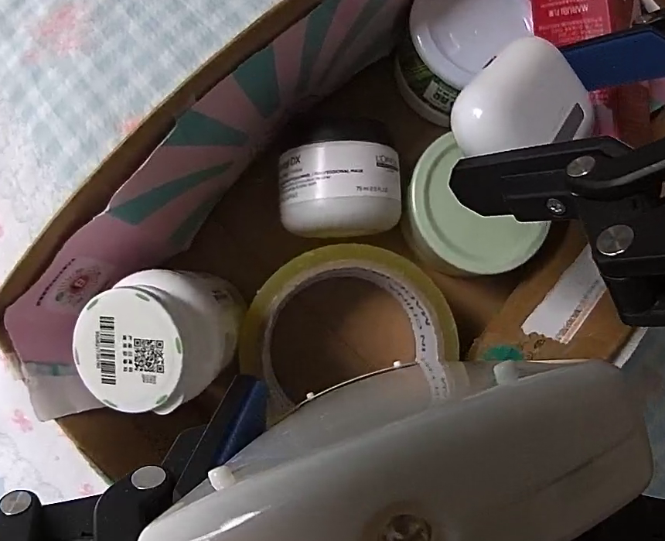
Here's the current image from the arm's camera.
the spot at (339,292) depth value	241 mm
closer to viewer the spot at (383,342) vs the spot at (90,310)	the spot at (90,310)
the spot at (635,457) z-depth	54 mm
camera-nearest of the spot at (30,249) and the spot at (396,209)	the spot at (30,249)
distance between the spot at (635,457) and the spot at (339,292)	192 mm
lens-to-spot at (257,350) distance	198 mm
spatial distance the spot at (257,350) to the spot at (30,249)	101 mm
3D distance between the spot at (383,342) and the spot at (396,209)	72 mm
